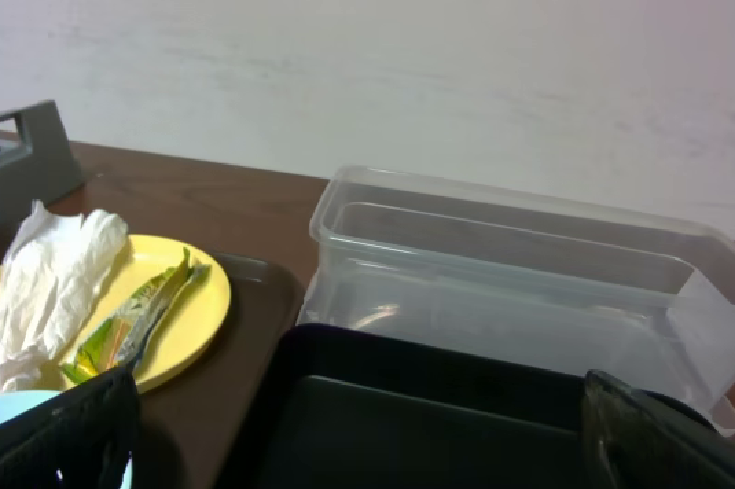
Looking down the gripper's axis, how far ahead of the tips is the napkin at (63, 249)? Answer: 244 millimeters.
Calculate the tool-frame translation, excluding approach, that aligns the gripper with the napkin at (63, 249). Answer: Left by 229 millimeters, down by 77 millimeters.
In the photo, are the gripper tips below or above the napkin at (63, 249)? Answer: Below.
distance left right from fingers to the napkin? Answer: Left by 229 millimeters.
